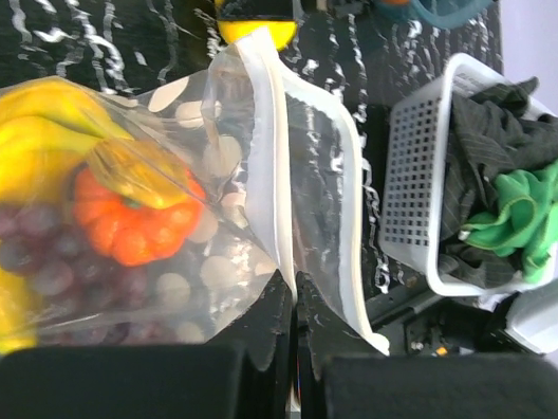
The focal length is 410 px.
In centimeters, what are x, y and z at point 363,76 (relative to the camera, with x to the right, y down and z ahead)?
(10.2, -16.0, 49.7)

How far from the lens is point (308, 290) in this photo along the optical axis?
0.383ft

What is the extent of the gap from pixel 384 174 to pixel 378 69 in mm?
131

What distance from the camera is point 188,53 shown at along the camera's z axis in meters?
0.364

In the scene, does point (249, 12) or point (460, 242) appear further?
point (460, 242)

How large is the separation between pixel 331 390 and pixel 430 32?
64.3 centimetres

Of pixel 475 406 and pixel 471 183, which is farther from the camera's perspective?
pixel 471 183

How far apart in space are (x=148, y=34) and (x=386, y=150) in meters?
0.313

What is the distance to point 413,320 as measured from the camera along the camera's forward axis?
56.7cm

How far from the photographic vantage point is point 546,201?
0.486m

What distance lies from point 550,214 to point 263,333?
0.526 metres

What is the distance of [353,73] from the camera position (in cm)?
48.7

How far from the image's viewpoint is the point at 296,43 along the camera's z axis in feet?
1.424

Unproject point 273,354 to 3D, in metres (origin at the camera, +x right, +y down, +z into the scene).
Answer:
(-0.001, 0.026, 0.072)

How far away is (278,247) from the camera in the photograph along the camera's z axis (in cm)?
13.0

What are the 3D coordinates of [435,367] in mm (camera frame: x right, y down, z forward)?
(13, 13, 32)

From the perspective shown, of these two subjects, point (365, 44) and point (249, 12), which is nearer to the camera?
point (249, 12)

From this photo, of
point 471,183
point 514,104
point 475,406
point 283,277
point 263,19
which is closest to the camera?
point 475,406

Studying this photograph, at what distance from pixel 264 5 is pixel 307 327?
0.288 metres

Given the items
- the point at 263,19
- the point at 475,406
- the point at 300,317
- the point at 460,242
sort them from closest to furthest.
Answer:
the point at 475,406
the point at 300,317
the point at 263,19
the point at 460,242

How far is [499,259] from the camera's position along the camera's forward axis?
472 mm

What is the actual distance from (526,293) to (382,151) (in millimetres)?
254

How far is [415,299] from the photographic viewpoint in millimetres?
579
